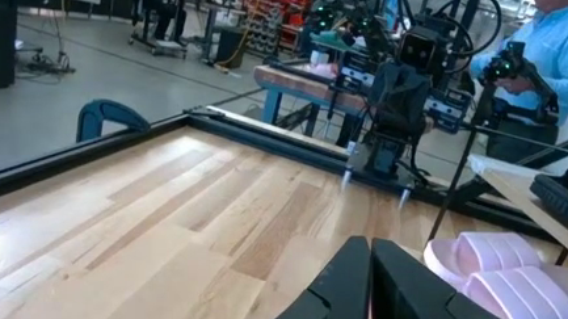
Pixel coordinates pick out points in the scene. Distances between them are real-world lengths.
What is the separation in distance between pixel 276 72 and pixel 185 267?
4.935 feet

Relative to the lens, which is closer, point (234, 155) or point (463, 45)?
point (463, 45)

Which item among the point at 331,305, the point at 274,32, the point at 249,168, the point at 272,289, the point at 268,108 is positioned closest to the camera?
the point at 331,305

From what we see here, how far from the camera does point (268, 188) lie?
0.612 m

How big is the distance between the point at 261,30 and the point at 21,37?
219.4 cm

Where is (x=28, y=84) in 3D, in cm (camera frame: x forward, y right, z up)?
(357.0, -195.7, 56.9)

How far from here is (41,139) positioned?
8.814 feet

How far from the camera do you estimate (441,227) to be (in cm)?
61.9

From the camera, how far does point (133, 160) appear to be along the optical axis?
0.601 metres

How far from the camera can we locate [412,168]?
0.746 metres

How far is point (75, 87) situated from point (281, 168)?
3.555m

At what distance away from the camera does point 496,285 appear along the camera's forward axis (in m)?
0.386

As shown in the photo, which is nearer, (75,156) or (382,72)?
(75,156)

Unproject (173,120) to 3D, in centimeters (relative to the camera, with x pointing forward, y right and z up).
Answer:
(77.0, -18.8, 6.7)

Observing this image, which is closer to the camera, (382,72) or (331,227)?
(331,227)

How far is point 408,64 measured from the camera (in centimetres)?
60.2

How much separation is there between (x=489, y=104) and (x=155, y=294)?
0.460 m

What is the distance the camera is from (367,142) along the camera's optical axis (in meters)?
0.854

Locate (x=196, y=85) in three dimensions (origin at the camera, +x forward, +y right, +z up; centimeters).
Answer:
(458.0, -88.8, 75.0)

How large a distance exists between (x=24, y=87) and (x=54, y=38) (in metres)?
1.452

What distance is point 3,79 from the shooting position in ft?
10.864

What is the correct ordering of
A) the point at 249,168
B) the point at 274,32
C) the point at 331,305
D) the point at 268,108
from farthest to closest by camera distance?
the point at 274,32, the point at 268,108, the point at 249,168, the point at 331,305

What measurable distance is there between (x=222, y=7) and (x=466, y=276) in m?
4.558
